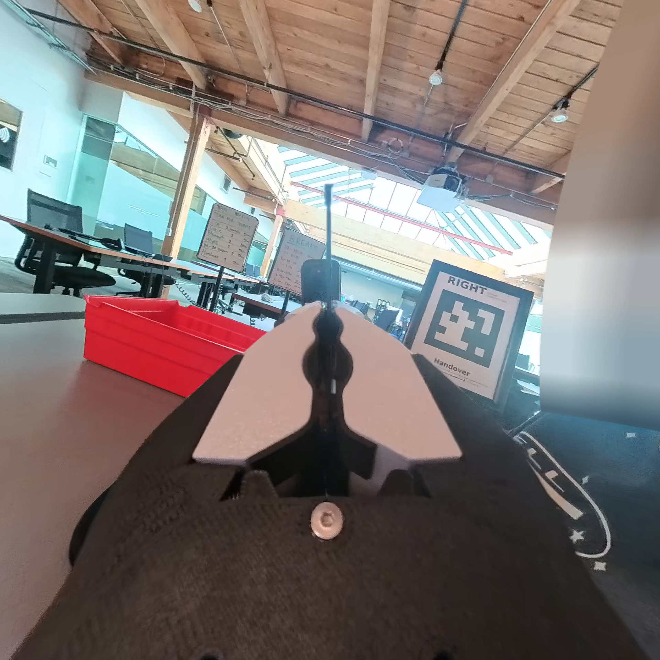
camera range to the spot at pixel (343, 378) (m):
0.10
d_depth(the spot at pixel (270, 124), the spot at pixel (181, 626)) (m):
4.11
the spot at pixel (59, 85) depth (m):
3.97
the spot at pixel (144, 127) z distance from camera (m):
4.75
the spot at pixel (136, 396) depth from viewpoint (m):
0.39
